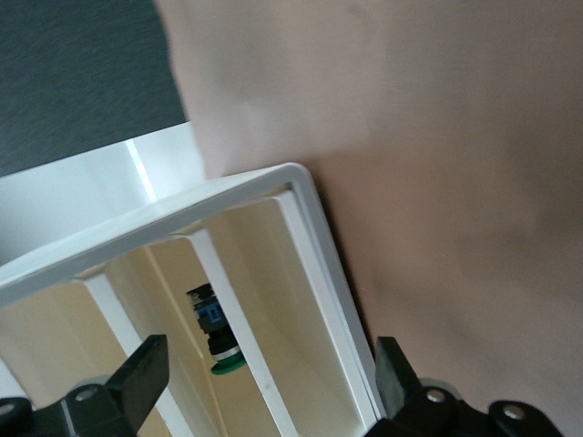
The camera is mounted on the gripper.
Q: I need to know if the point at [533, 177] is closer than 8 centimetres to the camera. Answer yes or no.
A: No
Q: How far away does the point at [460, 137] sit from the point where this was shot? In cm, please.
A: 13.6
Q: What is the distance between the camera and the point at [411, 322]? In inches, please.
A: 8.8
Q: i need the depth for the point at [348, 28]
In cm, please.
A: 16.8
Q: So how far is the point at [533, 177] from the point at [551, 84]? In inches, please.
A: 1.2
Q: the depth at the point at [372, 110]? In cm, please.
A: 17.7
